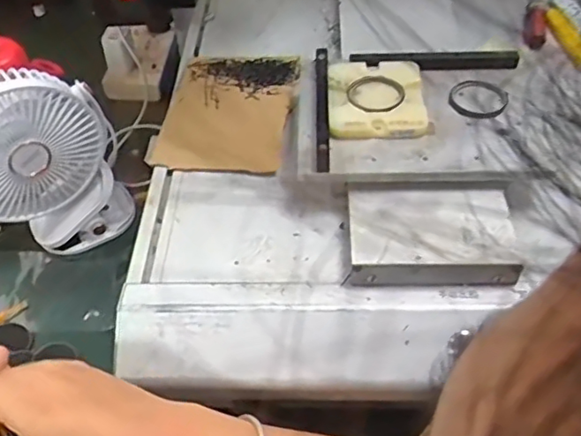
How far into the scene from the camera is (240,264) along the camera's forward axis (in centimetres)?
44.9

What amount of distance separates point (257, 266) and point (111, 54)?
456 millimetres

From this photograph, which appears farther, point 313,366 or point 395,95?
point 395,95

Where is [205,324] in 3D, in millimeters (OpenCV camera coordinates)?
(-60, 75, 422)

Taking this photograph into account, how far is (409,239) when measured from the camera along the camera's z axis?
0.42 m

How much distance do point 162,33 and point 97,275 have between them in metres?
0.39

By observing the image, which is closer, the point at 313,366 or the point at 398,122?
the point at 313,366

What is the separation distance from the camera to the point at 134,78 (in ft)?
2.57

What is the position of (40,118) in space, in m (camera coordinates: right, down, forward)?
(-0.233, -0.093, 0.557)

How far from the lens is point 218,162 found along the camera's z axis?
573 mm

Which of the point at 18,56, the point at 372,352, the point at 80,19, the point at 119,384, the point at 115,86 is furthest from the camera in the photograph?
the point at 80,19

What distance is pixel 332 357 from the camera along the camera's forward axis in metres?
0.42

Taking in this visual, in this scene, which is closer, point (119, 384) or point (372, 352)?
point (119, 384)

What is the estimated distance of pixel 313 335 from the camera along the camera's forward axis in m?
0.42

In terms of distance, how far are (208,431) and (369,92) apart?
0.947 feet

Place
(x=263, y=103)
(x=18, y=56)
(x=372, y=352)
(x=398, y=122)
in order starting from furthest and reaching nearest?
(x=18, y=56), (x=263, y=103), (x=398, y=122), (x=372, y=352)

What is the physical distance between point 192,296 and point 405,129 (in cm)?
20.5

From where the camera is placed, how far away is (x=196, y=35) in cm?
66.3

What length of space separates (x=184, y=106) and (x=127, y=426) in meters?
0.33

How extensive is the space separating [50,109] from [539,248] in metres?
0.44

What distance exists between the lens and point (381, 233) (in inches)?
16.89

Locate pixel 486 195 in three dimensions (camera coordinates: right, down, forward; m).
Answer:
(0.146, -0.017, 0.445)

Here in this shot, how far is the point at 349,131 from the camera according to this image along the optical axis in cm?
46.8
